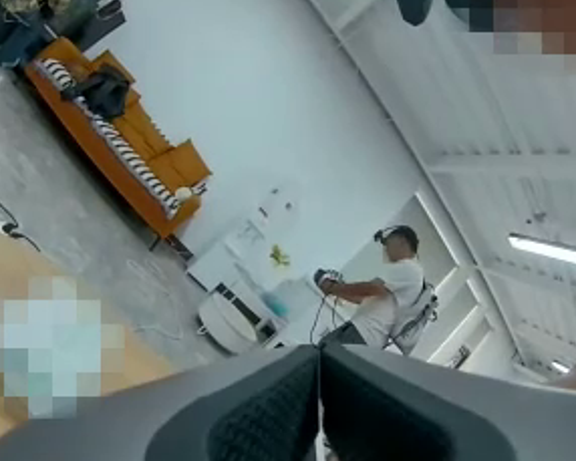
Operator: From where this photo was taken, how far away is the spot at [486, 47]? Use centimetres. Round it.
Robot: Looks like 178 cm.
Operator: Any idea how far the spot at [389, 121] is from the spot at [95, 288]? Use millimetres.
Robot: About 3293 mm.
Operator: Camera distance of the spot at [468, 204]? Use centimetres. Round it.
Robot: About 352 cm from the camera.
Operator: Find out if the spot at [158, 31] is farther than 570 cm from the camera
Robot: No.
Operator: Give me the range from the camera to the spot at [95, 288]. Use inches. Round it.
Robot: Looks like 52 in.
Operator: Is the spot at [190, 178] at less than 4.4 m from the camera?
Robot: Yes.
